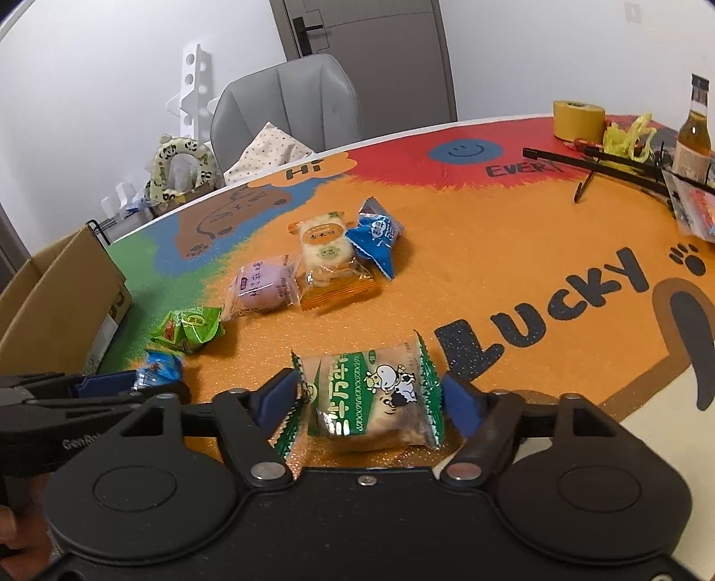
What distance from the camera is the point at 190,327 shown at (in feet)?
0.68

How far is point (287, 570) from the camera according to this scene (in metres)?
0.03

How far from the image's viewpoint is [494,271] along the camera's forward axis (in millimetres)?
220

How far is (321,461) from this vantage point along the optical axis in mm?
141

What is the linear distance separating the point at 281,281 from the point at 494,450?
0.618 feet

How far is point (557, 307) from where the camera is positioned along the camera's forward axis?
7.30 inches

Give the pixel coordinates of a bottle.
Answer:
[695, 130]

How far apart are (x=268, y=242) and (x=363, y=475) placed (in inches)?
11.36

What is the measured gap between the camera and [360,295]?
0.23 metres

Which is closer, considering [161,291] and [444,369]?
[444,369]

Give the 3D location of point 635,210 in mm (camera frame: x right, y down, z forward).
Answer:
(258, -82, 237)

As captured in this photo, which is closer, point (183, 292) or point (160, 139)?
point (183, 292)

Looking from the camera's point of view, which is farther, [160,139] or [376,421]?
[160,139]

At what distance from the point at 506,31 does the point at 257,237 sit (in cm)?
129.4

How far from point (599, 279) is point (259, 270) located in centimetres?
24.5

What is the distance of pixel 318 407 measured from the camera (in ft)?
0.42

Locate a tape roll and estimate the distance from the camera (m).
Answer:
(576, 119), 0.337 m

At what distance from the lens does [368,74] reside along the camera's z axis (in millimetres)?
1562

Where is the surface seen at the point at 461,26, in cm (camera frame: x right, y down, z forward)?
(46.7, -133.4, 120.7)
